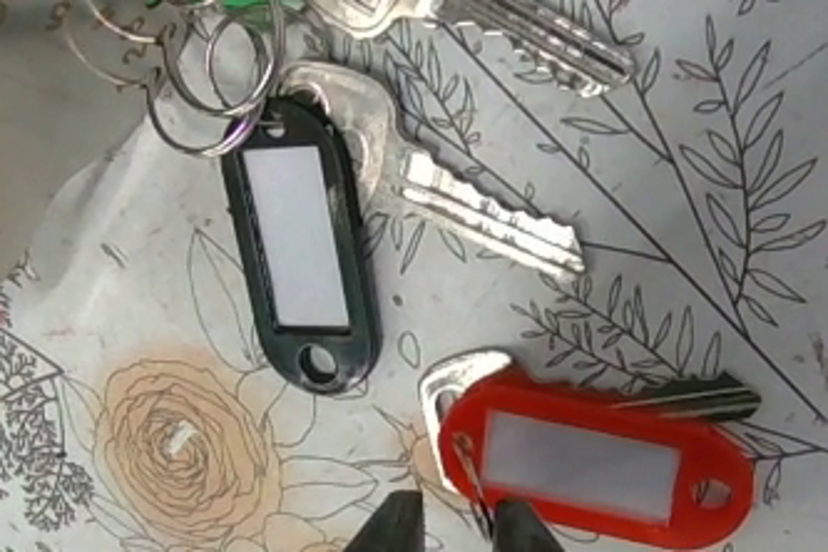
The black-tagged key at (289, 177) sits 0.15m from the camera.
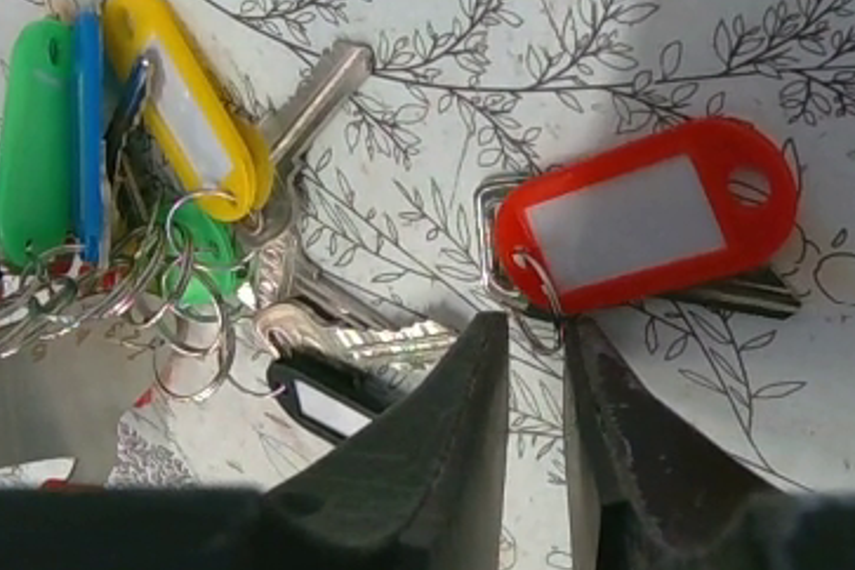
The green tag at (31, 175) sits 0.17m from the camera.
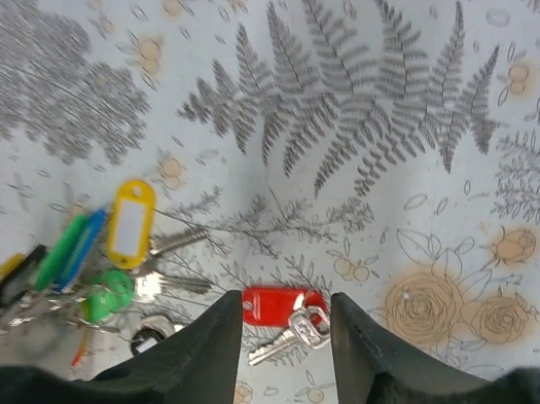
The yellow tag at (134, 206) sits 0.22m from the camera.
